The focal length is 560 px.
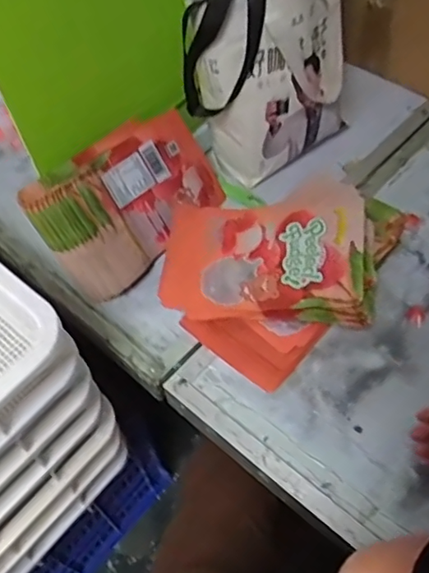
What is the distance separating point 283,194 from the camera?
4.993ft

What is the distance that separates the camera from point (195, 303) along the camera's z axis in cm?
72.2

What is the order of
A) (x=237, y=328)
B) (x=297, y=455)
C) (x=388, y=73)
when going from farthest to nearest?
(x=388, y=73) → (x=237, y=328) → (x=297, y=455)

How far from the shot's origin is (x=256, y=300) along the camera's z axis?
0.708 meters

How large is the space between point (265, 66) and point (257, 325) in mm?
342

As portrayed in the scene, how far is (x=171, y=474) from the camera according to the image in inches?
49.16

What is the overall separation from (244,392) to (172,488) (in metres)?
0.645

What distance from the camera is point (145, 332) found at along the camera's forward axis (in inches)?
29.35

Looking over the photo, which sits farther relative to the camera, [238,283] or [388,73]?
[388,73]

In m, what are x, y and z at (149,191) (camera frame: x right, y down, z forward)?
(-0.092, -0.134, 0.799)

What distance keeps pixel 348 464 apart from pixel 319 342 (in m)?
0.163

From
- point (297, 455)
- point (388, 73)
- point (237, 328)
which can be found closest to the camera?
point (297, 455)

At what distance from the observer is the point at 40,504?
26.69 inches

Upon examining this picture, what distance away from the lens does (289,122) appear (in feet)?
2.706

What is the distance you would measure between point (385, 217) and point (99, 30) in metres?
0.540

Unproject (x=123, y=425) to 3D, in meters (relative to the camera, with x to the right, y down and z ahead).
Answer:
(-0.181, 0.277, 1.088)

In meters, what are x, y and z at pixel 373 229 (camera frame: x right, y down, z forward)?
(0.211, -0.075, 0.749)

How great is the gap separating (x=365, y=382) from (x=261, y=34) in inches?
17.88

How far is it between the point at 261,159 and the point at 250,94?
0.356 ft

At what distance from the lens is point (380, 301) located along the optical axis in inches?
29.08

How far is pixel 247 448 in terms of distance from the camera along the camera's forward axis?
645 mm

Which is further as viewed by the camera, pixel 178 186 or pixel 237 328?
pixel 178 186

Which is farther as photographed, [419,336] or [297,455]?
[419,336]
